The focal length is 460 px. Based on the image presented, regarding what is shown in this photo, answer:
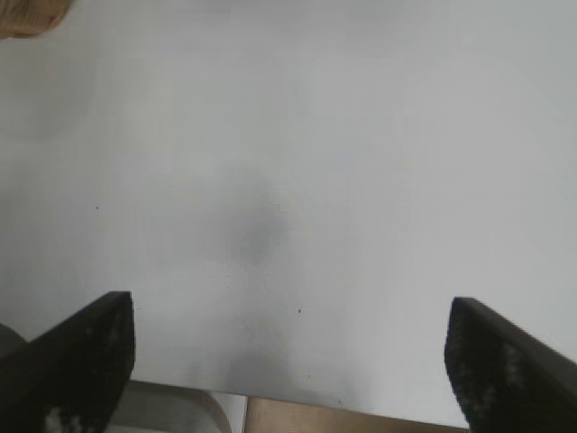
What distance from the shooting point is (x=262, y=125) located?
0.33m

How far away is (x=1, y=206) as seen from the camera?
0.32 metres

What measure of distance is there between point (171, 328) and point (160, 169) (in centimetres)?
10.9

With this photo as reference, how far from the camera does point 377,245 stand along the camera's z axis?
1.036 feet

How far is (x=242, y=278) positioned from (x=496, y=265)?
171mm

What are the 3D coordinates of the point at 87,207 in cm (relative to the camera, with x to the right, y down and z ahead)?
(-14.1, 0.0, 32.1)

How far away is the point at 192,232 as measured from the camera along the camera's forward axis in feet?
1.04

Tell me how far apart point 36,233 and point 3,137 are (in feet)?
0.24

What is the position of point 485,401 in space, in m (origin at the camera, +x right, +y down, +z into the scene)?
(0.043, 0.043, 0.103)

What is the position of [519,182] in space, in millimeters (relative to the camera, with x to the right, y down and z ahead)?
(156, -16, 320)

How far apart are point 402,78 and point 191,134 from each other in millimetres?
154

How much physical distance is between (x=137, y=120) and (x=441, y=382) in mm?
273

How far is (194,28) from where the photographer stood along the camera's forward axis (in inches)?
13.08

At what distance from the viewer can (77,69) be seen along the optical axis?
0.33m

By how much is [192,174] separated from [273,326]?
11.8 cm

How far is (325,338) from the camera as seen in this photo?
1.017ft

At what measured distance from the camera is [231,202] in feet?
1.05

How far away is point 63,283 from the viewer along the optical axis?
12.46 inches
